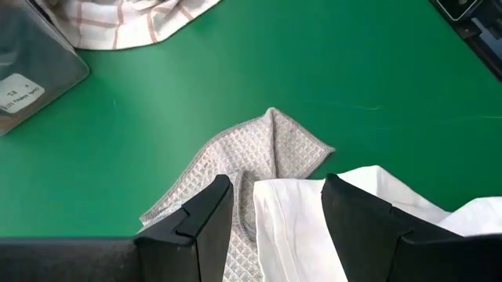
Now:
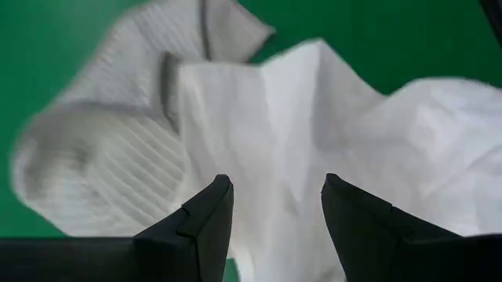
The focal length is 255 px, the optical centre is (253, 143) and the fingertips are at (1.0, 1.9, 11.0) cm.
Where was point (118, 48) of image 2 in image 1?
[207, 163]
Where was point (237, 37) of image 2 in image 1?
[301, 156]
